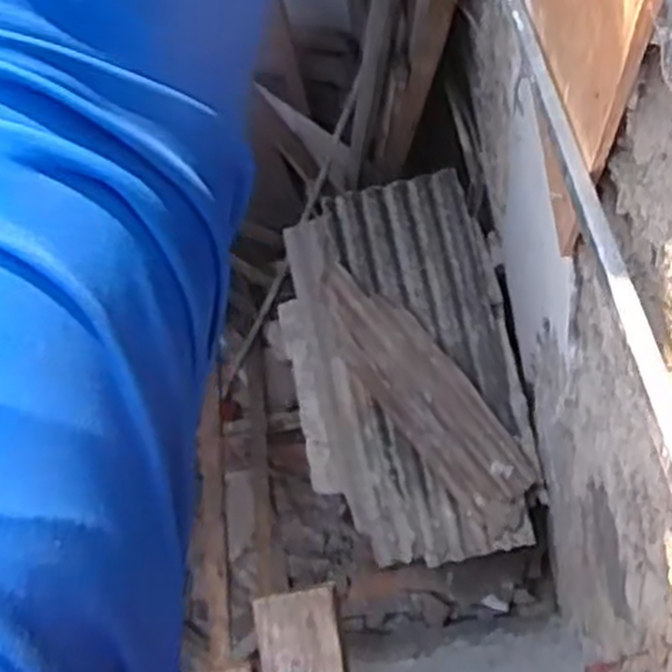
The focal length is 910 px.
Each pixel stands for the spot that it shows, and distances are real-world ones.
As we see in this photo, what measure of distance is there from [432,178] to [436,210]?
10.7cm

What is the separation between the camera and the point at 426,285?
2657mm

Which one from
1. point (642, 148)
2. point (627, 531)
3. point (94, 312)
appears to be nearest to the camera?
point (94, 312)

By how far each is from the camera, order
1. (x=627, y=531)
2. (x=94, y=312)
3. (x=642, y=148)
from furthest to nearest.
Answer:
(x=627, y=531) > (x=642, y=148) > (x=94, y=312)

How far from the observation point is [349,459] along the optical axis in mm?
2713

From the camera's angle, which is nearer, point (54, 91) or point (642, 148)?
point (54, 91)

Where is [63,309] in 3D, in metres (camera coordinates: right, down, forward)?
(-0.051, -0.005, 0.183)

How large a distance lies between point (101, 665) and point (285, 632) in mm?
1259

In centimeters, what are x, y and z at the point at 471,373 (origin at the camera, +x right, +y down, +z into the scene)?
(39.7, 10.8, 261.1)

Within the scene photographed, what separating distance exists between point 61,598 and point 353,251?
257.6 centimetres

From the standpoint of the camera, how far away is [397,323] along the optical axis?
269.6 centimetres

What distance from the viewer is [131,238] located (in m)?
0.193

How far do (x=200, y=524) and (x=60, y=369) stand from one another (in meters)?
2.644

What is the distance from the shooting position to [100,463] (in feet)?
0.606

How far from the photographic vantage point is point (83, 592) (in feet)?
0.603

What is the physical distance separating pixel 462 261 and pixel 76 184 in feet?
8.109

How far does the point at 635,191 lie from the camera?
26.83 inches

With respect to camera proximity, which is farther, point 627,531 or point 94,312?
point 627,531

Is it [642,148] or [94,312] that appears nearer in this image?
[94,312]

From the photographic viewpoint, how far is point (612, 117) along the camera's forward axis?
0.645m

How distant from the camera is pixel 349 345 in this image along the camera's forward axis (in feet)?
8.818

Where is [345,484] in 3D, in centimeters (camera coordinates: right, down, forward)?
(3.7, 43.9, 274.9)

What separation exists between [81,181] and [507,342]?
2.422m
